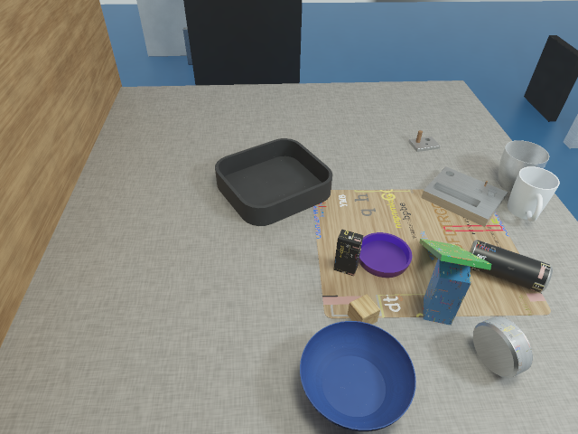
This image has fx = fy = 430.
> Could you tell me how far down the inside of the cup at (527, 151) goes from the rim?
83 mm.
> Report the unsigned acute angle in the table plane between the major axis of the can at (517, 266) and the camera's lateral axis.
28 deg.
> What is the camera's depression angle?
43 deg.
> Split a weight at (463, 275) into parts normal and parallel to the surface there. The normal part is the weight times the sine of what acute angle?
90 deg.
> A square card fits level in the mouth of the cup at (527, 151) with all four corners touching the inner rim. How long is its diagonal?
88 mm.
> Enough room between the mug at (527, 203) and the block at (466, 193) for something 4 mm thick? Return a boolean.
True
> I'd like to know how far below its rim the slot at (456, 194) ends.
15 mm.
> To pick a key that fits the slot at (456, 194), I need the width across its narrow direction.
26 mm.
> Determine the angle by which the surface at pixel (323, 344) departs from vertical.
40 deg.
